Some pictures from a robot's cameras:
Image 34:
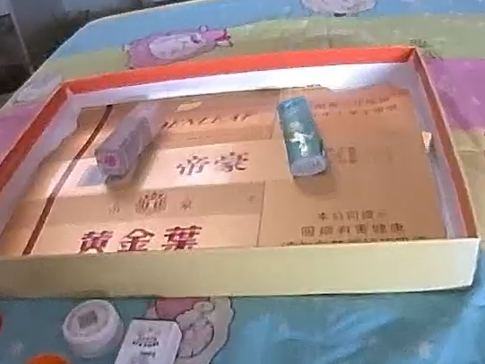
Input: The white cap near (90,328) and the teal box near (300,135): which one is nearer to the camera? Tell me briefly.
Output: The white cap is closer to the camera.
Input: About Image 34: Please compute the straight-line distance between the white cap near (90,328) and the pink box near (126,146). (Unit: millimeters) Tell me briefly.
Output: The distance is about 153mm.
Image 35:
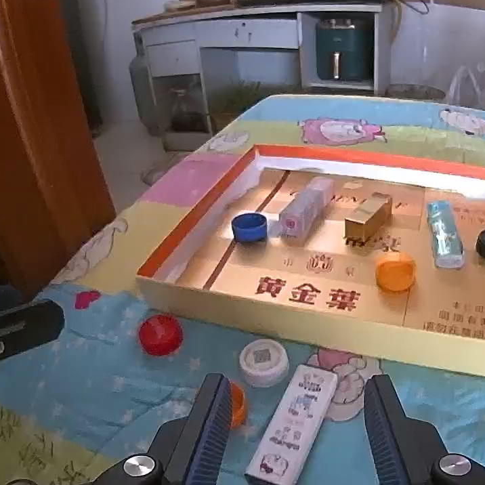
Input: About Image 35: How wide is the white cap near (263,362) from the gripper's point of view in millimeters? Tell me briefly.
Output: Maybe 31mm.
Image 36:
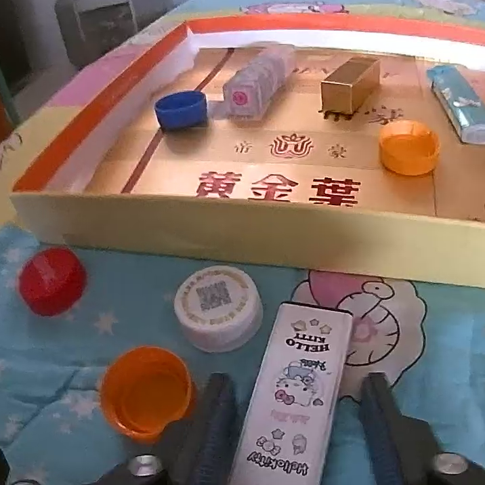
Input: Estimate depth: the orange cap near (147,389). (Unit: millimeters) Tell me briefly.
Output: The depth is 122mm.
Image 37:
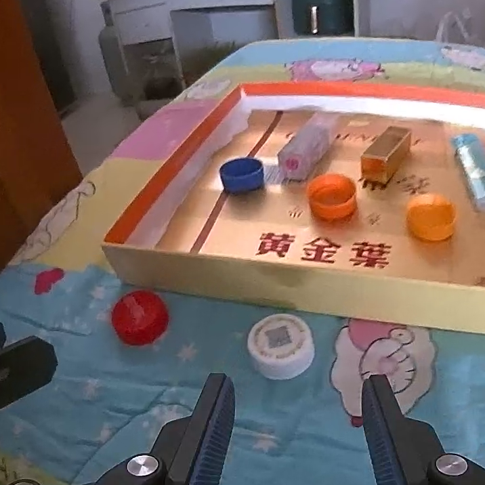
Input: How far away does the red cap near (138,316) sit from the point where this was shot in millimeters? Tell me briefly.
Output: About 202mm from the camera.
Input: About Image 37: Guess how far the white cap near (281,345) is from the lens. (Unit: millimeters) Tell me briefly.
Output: The depth is 183mm.
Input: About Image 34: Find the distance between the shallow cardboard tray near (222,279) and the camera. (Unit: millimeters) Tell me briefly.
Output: It's about 271mm away.
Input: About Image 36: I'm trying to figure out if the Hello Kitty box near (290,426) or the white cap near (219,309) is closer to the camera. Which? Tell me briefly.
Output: The Hello Kitty box is nearer.
